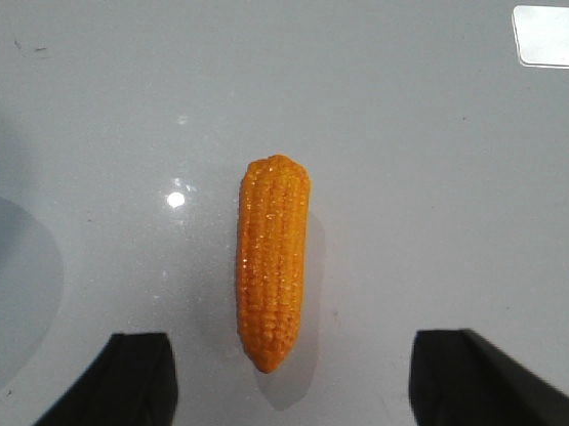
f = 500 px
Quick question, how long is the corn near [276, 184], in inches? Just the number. 5.3
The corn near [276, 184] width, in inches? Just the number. 1.6
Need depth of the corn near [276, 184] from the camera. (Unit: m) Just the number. 0.313
